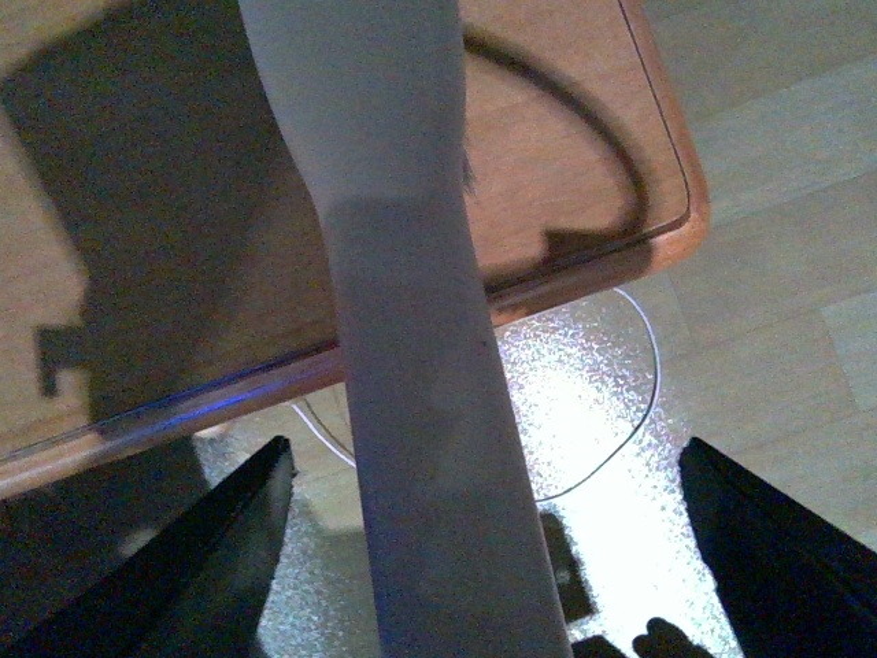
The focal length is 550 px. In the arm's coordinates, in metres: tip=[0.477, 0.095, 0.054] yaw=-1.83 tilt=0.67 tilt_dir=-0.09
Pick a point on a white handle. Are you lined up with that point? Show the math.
White handle: at (410, 343)
Spot straight below the gripper: (480, 457)
Offset right in the image ≈ -0.011 m
Offset up in the image ≈ 0.020 m
Image right, in the arm's axes = (cos(yaw), sin(yaw)) = (cos(-1.83), sin(-1.83)) = (-0.256, -0.967)
Image up, in the arm's axes = (-sin(yaw), cos(yaw)) = (0.967, -0.256)
Move = offset right × image right + offset up × image up = -0.011 × (-0.256, -0.967) + 0.020 × (0.967, -0.256) = (0.022, 0.006) m
New position = tip + move = (0.477, 0.095) + (0.022, 0.006) = (0.499, 0.101) m
Distance to move = √(0.022² + 0.006²) = 0.023 m
Lined up (within 0.02 m)? 0.023 ≥ 0.02, so no
